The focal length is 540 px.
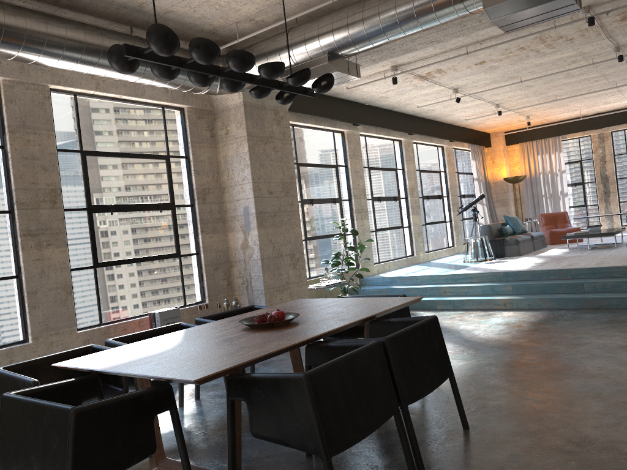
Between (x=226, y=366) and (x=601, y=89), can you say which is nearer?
(x=226, y=366)

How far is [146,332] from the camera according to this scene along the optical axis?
4353mm

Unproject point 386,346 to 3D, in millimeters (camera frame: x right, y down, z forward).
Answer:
(406, 622, 3038)

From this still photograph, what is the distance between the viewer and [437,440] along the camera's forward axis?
337cm

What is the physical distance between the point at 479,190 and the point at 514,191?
180cm

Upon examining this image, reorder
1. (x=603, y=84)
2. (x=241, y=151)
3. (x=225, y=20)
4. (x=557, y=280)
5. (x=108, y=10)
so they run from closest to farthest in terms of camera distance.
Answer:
(x=108, y=10), (x=225, y=20), (x=241, y=151), (x=557, y=280), (x=603, y=84)

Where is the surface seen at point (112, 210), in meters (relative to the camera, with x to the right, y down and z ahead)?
(-2.23, -0.28, 6.04)

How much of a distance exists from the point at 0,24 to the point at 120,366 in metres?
3.27

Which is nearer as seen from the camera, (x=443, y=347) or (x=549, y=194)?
(x=443, y=347)

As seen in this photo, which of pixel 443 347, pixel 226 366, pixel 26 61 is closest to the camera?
pixel 226 366

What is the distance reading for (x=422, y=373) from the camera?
3246 mm

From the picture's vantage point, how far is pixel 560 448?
3.07 metres

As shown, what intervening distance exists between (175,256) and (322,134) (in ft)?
12.8

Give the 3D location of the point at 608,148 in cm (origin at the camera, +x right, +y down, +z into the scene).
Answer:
(777, -228, 1432)

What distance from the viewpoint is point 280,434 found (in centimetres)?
257

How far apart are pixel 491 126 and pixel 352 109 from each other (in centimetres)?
633

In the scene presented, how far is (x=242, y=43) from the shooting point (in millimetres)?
6732

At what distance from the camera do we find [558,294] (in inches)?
293

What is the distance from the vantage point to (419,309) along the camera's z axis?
8.38 metres

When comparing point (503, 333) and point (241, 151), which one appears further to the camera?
point (241, 151)

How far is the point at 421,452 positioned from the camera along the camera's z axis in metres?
3.22

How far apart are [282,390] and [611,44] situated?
8033mm

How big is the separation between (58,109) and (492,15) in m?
4.37
